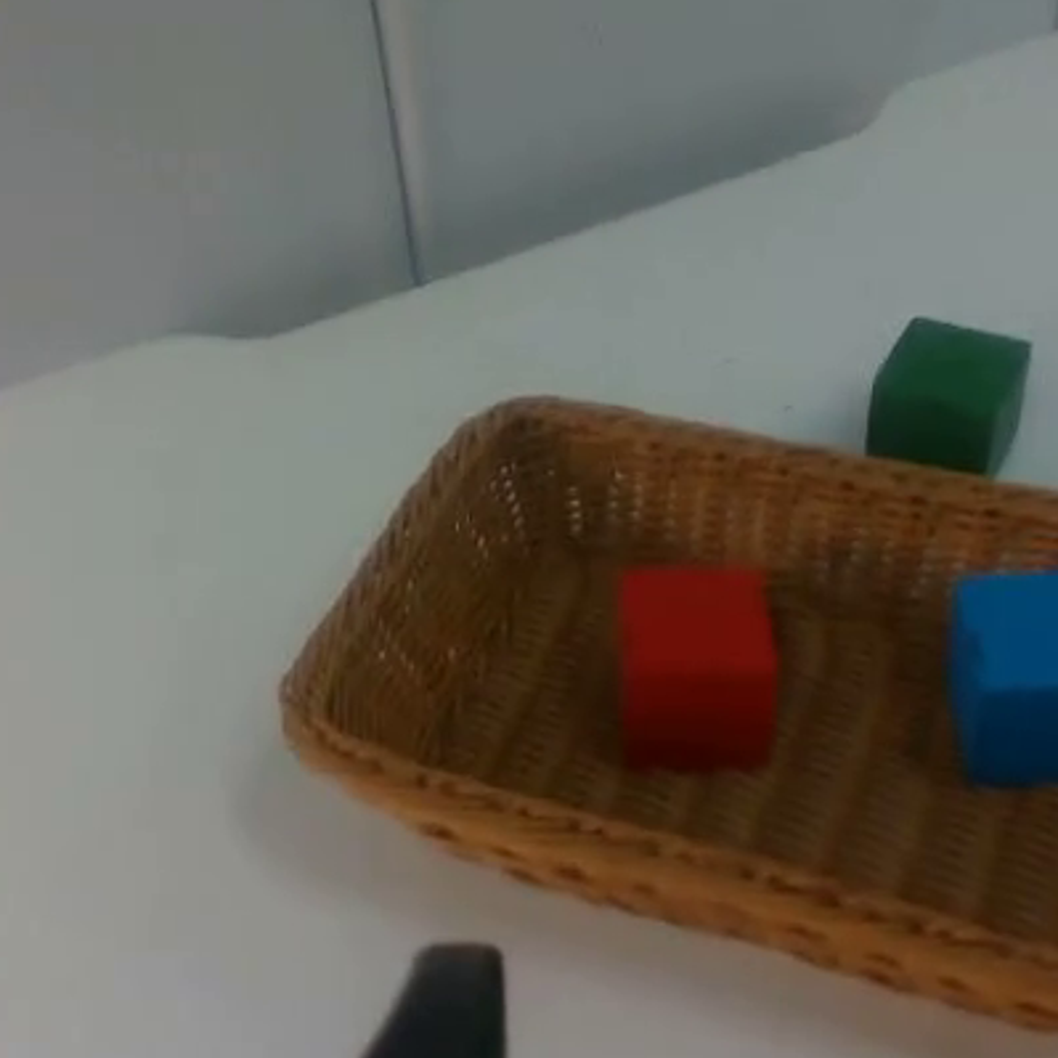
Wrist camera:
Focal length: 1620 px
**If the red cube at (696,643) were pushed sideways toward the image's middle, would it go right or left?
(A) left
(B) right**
A

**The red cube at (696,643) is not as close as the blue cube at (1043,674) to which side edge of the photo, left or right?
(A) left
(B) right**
B

